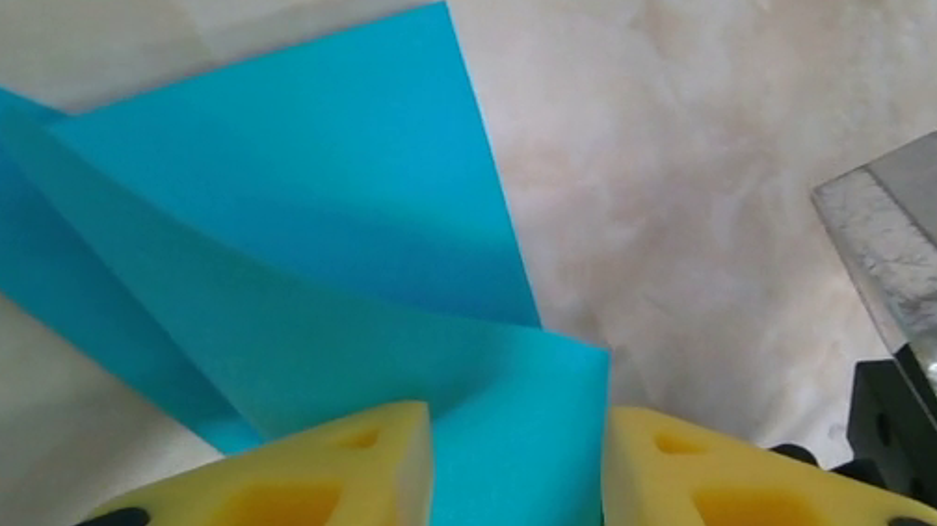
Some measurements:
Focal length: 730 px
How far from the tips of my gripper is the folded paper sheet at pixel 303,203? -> 46 millimetres
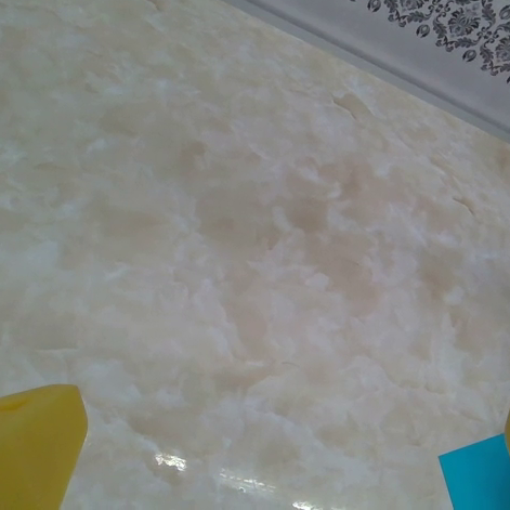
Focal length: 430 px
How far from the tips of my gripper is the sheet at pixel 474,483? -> 310 millimetres
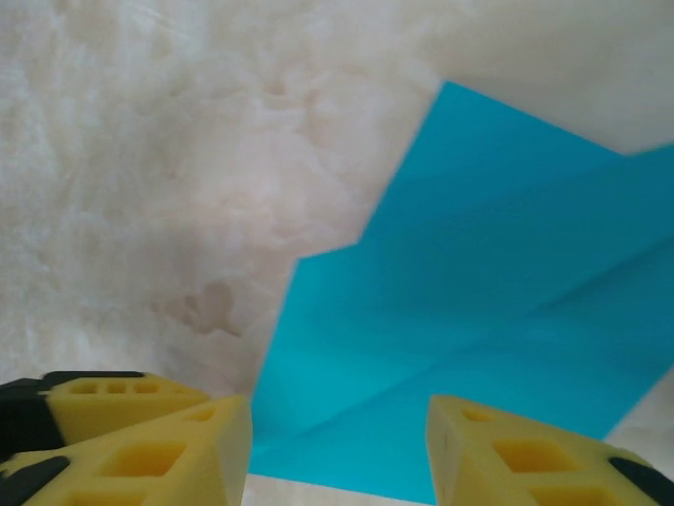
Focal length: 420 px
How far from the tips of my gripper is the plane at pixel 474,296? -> 60 millimetres
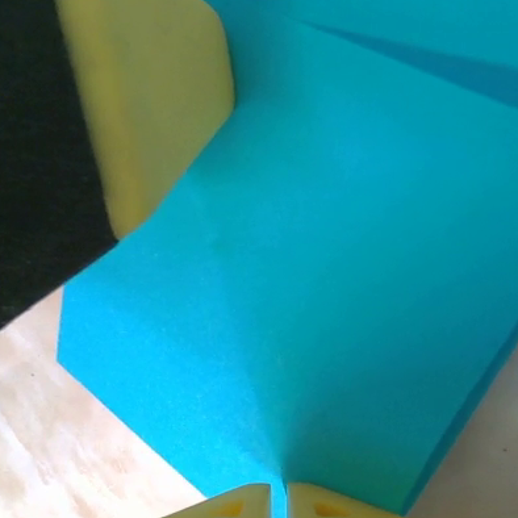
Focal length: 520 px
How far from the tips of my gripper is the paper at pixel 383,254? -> 49 millimetres
